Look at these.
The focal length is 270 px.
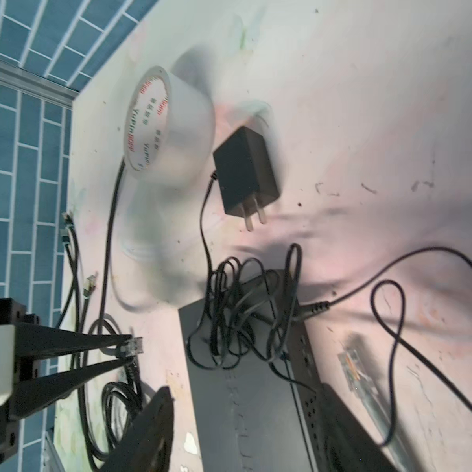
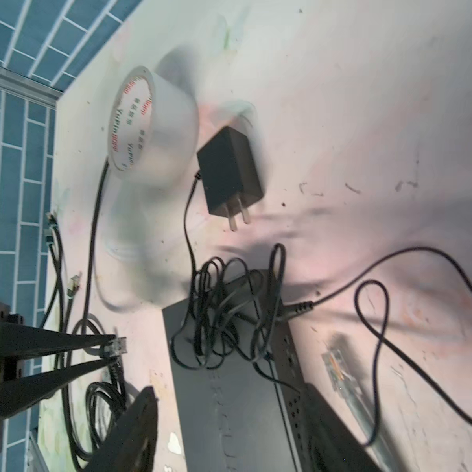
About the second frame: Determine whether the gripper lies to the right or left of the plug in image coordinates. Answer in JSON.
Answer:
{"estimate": "right"}
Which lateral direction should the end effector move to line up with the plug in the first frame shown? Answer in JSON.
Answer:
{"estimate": "left"}
